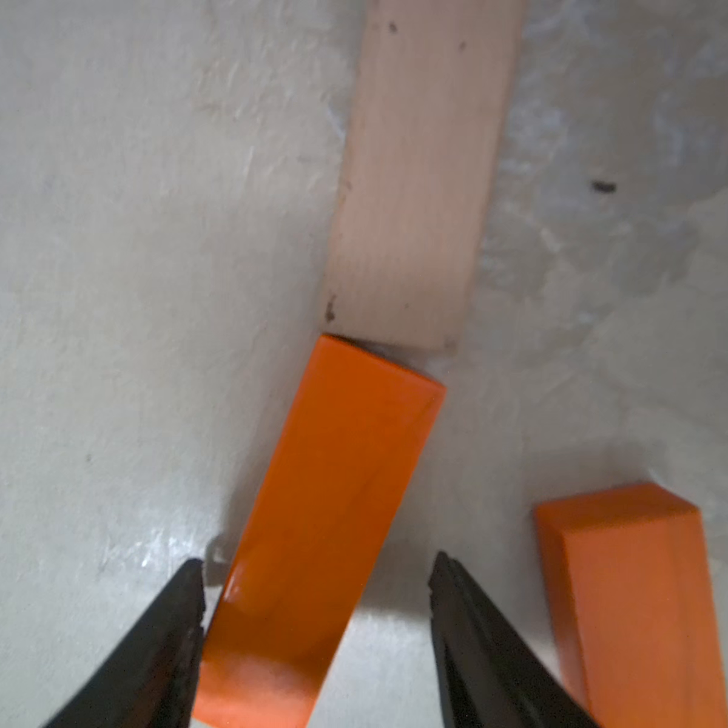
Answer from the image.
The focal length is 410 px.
Q: vertical gripper-frame offset to the orange block at <365, 407>? (in mm) Count up as positive.
A: 42
Q: How much more must the gripper move forward for its fingers to be level with the orange block at <365, 407>? (in mm)
A: 9
Q: how much do we shift the wrist sideways to center the fingers on the orange block at <365, 407>
(in mm) Use signs: + is right.
A: 9
